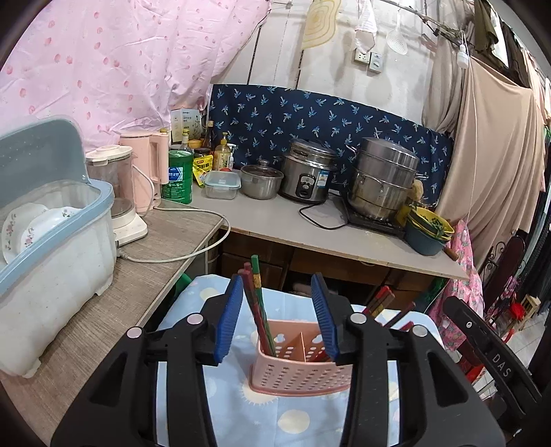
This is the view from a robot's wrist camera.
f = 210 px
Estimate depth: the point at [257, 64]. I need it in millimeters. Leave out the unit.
986

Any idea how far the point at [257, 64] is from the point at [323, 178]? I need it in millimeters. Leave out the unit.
809

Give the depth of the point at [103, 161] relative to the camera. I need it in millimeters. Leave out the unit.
337

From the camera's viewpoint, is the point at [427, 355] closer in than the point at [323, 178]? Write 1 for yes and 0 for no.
1

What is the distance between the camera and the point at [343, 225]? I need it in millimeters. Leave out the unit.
808

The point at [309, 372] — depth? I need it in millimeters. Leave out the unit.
222

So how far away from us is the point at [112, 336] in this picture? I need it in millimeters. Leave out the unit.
228

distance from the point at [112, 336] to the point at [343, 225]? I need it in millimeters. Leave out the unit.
805

